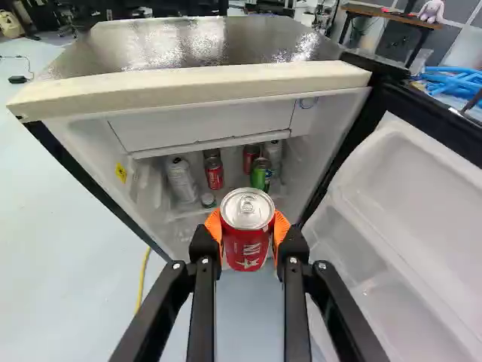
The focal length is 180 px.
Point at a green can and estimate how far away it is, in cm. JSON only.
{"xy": [261, 173], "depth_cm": 52.8}
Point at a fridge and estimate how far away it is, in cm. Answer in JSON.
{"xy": [379, 182], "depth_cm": 28.1}
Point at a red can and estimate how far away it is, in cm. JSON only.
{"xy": [213, 165], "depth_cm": 54.2}
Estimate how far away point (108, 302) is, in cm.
70.4
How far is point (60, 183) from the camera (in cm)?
105.7
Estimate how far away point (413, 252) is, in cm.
25.8
